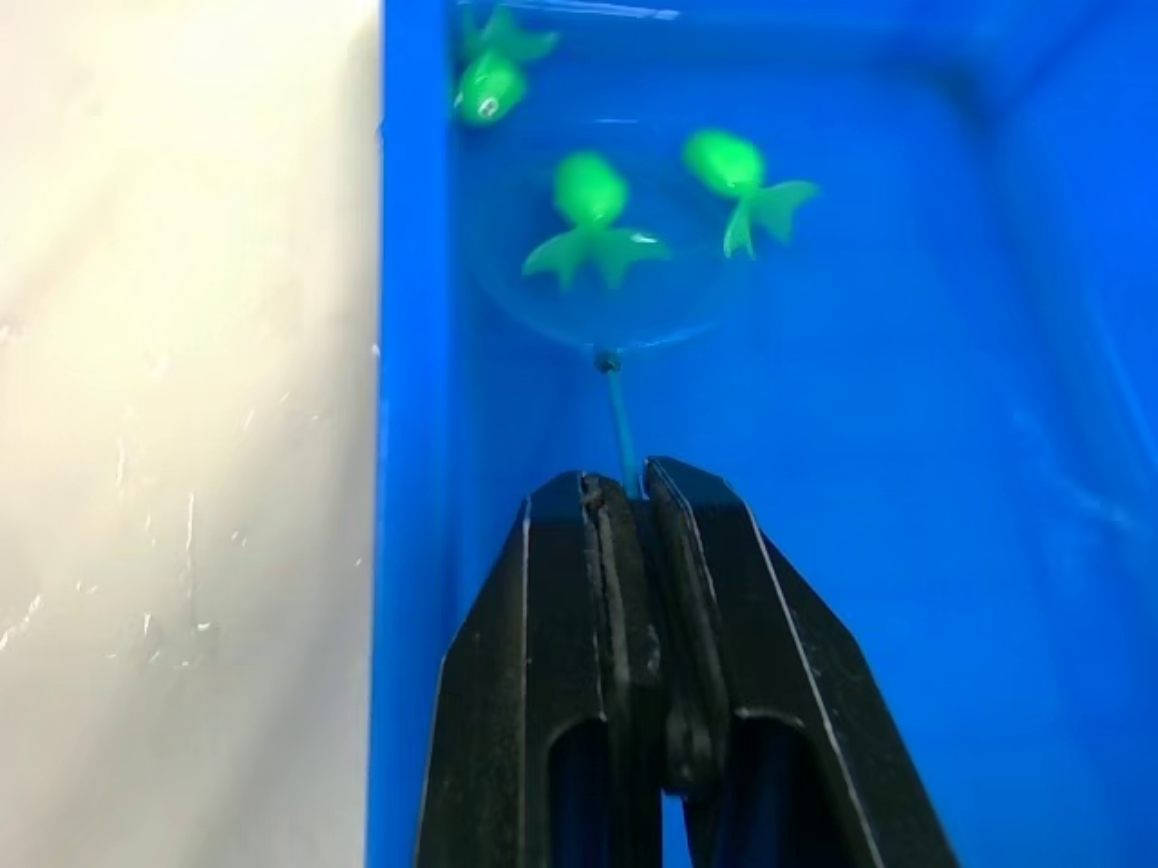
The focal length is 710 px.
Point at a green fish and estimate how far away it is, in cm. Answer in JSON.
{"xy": [583, 196], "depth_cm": 16.7}
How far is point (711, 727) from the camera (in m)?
0.059
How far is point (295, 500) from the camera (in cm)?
16.5
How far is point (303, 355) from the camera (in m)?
0.177
